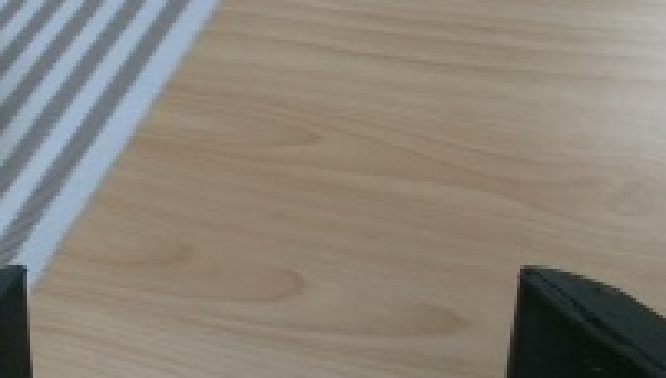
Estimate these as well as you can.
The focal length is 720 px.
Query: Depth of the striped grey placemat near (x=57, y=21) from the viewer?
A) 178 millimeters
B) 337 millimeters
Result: B)
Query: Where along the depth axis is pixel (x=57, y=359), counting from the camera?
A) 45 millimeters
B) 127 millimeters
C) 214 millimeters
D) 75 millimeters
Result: C)
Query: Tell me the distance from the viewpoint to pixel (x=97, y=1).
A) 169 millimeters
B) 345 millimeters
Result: B)
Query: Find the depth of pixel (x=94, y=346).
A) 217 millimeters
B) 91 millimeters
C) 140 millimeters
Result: A)
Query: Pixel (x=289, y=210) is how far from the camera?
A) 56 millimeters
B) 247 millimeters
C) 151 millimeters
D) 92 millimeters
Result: B)
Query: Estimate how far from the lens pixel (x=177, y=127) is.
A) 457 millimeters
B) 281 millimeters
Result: B)
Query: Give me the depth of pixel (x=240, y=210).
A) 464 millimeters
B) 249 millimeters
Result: B)
